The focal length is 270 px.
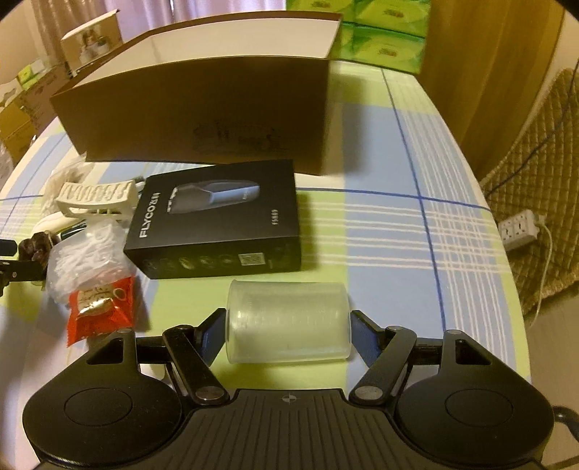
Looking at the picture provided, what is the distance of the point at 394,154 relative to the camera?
26.9cm

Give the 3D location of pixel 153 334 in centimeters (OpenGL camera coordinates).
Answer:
(-10.0, -6.2, -17.6)

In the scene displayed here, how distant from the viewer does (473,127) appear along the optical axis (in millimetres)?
579

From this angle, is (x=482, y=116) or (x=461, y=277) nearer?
(x=461, y=277)

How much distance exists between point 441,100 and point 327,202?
581mm

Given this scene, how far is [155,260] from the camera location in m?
0.178

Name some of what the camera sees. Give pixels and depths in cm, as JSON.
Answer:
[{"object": "frosted plastic cup", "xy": [288, 322], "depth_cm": 13.1}, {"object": "black FLYCO box", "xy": [221, 221], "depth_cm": 17.5}]

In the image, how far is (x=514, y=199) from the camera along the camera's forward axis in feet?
1.728

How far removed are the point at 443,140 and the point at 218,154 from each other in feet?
0.900

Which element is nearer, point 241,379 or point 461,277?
point 241,379

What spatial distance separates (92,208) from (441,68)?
72.2 centimetres

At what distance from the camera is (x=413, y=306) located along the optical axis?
7.22 inches

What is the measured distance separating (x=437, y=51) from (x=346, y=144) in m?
0.465

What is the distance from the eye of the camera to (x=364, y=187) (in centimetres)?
24.4

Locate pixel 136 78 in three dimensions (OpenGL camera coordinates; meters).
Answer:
(-0.135, 0.154, -0.177)

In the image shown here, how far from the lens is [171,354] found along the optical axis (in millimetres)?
75

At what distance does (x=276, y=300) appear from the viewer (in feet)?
0.448
